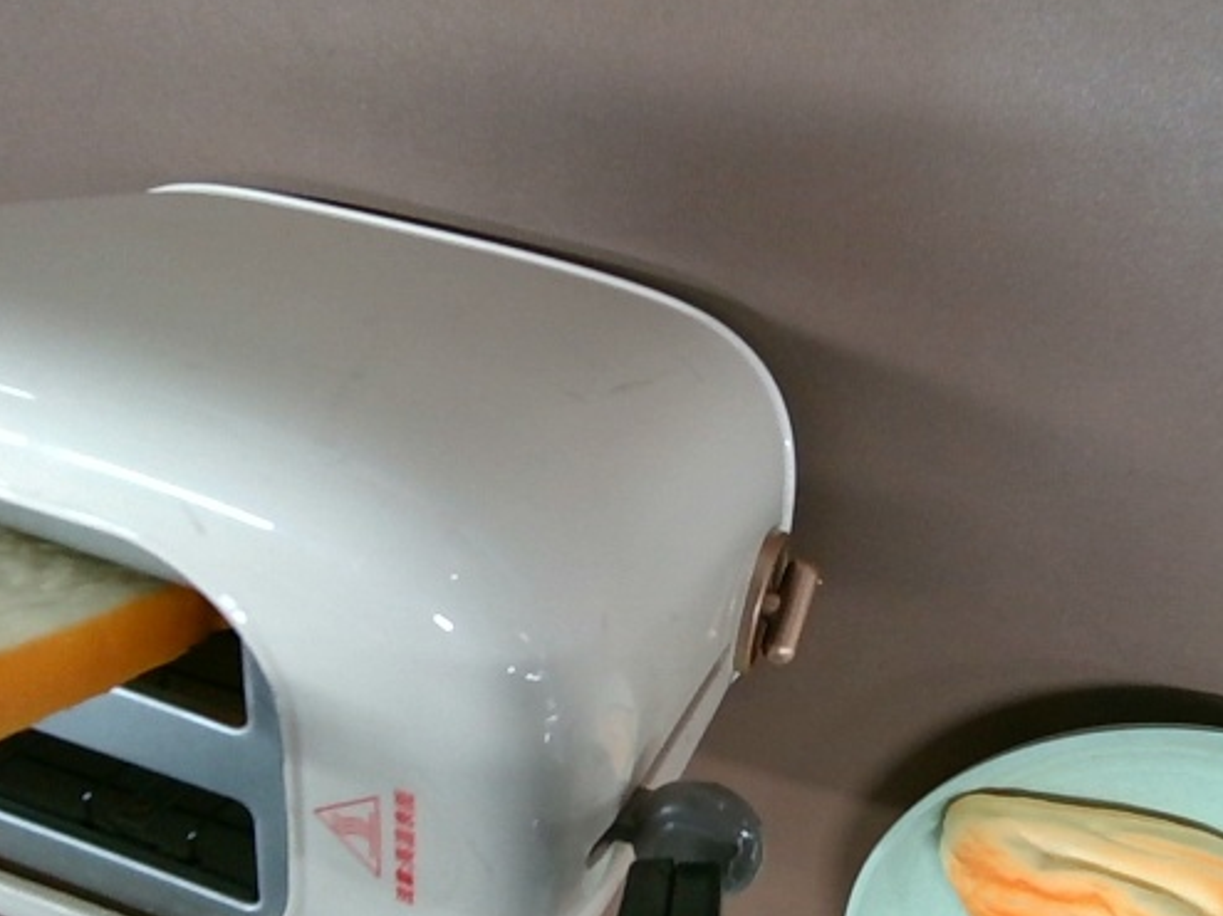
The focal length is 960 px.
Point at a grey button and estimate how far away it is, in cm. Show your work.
Pixel: (691, 833)
Edge pixels: (635, 805), (761, 852)
Size in the image = √((761 - 635)² + (852 - 805)²) = 134 px
Real size ≈ 2.3 cm
Distance from the camera = focal length × real size / size in the image = 960 × 2.3 / 134 = 16.5 cm
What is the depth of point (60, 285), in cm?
16.9
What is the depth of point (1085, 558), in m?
0.273
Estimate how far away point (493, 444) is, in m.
0.159
